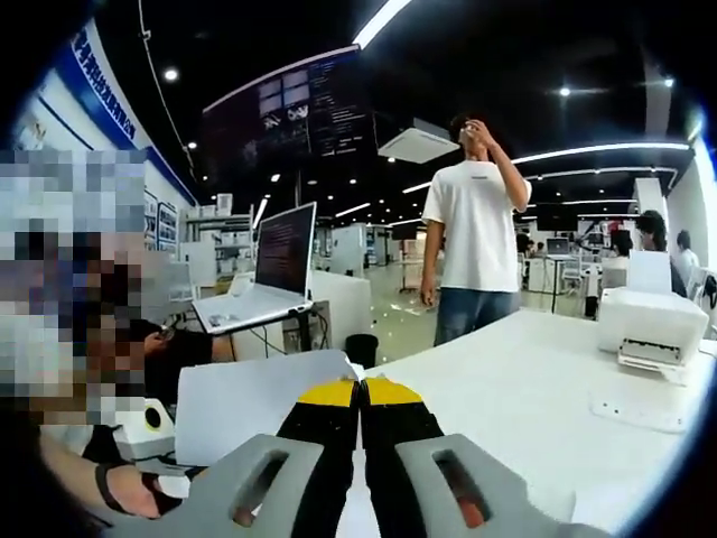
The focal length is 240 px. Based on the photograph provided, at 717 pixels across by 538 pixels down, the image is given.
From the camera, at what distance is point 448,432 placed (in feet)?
0.898

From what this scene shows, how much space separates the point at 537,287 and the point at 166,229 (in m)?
6.925

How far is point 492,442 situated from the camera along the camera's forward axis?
22.8 cm

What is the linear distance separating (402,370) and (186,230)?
4.806m

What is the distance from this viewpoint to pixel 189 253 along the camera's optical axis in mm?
3342

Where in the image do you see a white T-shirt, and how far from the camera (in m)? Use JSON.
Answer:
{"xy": [476, 240], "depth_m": 0.869}

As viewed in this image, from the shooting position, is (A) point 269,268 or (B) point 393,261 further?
(B) point 393,261

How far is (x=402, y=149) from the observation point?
9.906 feet

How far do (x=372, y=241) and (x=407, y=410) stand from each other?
4.972 metres

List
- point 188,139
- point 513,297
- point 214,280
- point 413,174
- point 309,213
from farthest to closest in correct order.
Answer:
point 413,174
point 214,280
point 188,139
point 513,297
point 309,213

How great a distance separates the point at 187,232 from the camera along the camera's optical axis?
3720 mm

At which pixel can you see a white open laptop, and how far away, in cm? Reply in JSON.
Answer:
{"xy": [273, 275], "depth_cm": 66.3}

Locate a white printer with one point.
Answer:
[652, 325]

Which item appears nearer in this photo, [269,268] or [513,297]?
[269,268]

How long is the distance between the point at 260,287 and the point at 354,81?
67.4 centimetres

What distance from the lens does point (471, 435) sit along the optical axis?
25.5cm

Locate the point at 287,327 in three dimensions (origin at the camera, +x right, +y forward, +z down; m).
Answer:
(-0.697, 2.182, 0.543)

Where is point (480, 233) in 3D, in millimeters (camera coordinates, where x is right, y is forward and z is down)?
(492, 862, -156)

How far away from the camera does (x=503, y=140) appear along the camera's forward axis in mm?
2784

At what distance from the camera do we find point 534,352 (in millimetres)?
462
